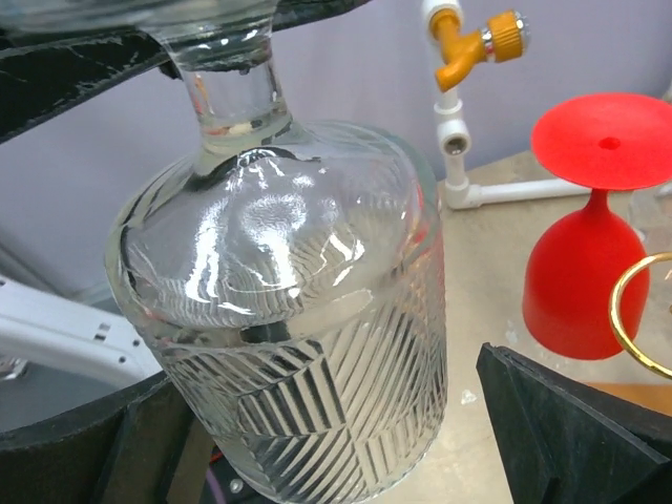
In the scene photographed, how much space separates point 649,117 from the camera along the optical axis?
221 mm

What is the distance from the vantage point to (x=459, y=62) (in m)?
0.373

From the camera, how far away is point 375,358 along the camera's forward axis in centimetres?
7.9

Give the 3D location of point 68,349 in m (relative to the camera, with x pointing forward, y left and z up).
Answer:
(0.392, 0.224, -0.082)

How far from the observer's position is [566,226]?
0.912 ft

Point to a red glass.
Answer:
(580, 273)

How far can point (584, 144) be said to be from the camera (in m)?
0.226

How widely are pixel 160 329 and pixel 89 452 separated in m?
0.022

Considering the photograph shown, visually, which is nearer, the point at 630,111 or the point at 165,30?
the point at 165,30

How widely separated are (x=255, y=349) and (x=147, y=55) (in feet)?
0.210

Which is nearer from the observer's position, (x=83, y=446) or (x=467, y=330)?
(x=83, y=446)

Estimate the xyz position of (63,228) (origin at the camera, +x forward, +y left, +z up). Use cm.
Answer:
(65.3, 37.9, 3.3)

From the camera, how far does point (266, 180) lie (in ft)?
0.238

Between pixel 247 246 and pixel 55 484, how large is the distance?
42mm

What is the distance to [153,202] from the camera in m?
0.081

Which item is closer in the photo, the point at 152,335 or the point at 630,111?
the point at 152,335

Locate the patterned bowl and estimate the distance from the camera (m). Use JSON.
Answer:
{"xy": [296, 315], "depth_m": 0.068}

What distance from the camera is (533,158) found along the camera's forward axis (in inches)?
27.45

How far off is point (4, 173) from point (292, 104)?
36.5 cm
